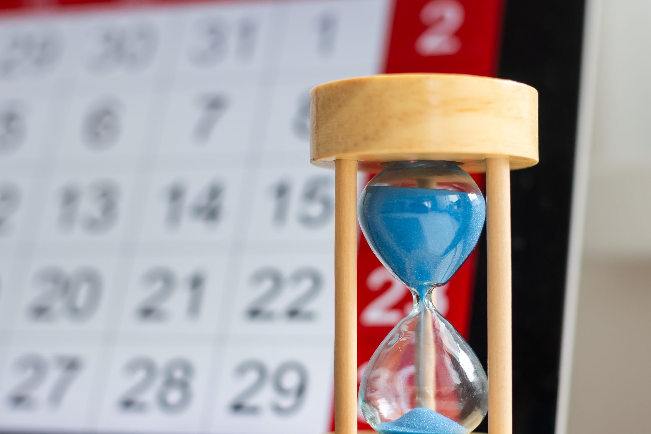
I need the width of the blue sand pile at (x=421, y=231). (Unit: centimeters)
Best guess: 2.4 centimeters.
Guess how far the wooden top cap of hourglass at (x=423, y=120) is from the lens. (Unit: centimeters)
Depth: 26.3 centimeters.
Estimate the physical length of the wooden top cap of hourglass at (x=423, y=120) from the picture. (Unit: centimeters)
I'd say 4.5 centimeters.
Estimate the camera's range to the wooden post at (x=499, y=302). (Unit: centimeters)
Close to 26.8 centimeters.
